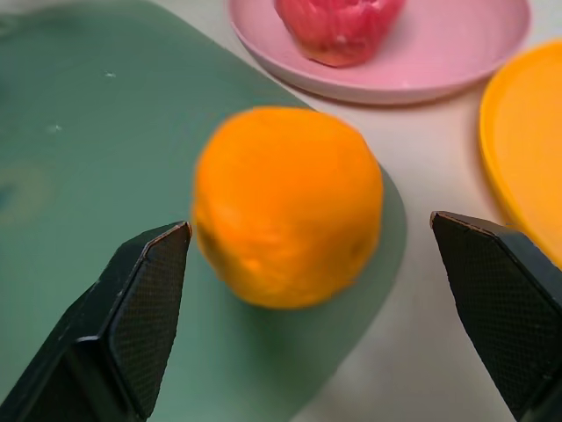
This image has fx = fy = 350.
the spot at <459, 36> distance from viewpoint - 23.0 centimeters
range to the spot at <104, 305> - 6.0 centimeters
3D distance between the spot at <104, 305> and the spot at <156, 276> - 1.5 centimeters
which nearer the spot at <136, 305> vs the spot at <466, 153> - the spot at <136, 305>
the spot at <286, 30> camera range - 24.7 centimeters
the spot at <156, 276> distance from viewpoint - 7.4 centimeters
